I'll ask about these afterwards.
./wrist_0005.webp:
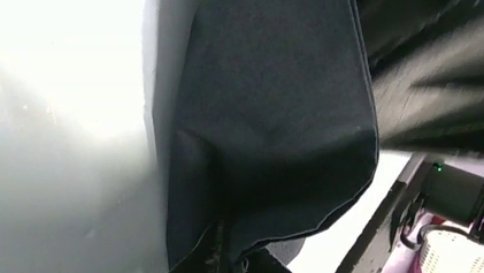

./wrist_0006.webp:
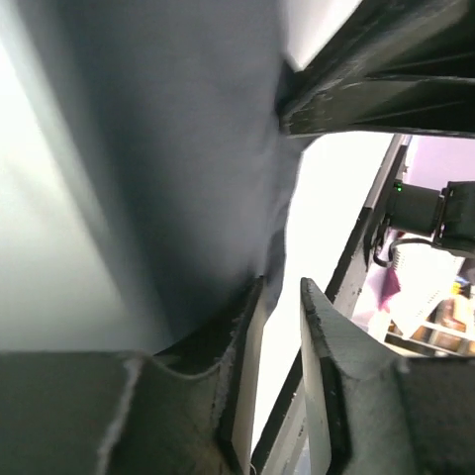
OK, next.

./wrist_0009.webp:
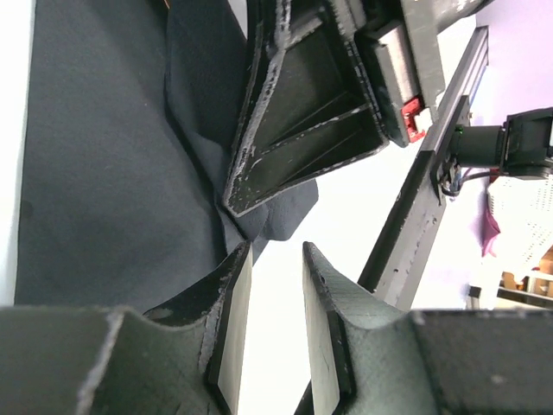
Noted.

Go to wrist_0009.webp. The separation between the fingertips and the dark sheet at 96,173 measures 0.078 m.
